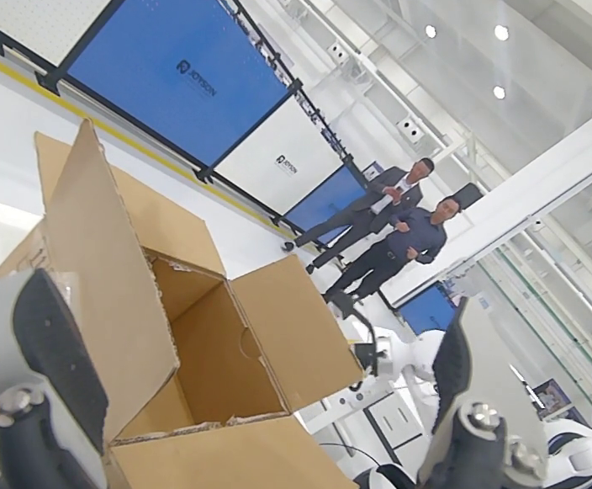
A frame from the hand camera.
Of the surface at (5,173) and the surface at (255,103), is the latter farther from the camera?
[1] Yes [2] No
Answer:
[1] Yes
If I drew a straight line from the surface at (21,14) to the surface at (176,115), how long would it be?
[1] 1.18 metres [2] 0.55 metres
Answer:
[1] 1.18 metres
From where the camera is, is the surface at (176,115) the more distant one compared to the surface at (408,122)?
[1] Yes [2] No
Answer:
[2] No
